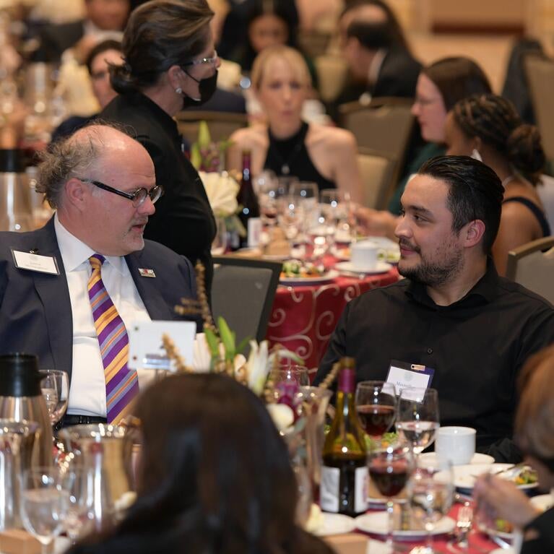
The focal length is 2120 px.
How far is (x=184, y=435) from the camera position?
9.07 feet

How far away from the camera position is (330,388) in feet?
17.9

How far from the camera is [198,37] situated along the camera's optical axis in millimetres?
7081

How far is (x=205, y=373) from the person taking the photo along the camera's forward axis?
3.04 m

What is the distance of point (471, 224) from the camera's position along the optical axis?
5719mm

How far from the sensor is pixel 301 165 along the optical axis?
11.6 metres

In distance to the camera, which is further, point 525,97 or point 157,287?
point 525,97

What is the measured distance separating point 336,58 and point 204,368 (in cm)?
1613

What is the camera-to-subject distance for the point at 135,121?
22.6ft

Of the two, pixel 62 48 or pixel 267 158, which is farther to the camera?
pixel 62 48

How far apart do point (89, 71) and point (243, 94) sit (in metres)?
5.02

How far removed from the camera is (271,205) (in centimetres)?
978

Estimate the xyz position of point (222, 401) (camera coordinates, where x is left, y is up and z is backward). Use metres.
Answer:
(0.07, -0.17, -2.83)

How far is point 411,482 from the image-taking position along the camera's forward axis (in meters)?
3.61

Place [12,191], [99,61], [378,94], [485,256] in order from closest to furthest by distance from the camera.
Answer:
1. [485,256]
2. [12,191]
3. [99,61]
4. [378,94]

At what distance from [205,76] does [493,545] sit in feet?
12.0

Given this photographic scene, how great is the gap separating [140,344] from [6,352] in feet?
4.81

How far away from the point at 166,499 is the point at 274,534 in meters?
0.16

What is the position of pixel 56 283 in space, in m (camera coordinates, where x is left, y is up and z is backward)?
(0.58, -0.02, -5.56)

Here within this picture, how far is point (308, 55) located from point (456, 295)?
1361 centimetres

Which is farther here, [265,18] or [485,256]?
[265,18]

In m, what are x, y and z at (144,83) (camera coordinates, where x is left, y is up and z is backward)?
(0.44, 0.65, -7.10)

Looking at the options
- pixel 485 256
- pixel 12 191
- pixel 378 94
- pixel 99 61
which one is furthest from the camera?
pixel 378 94
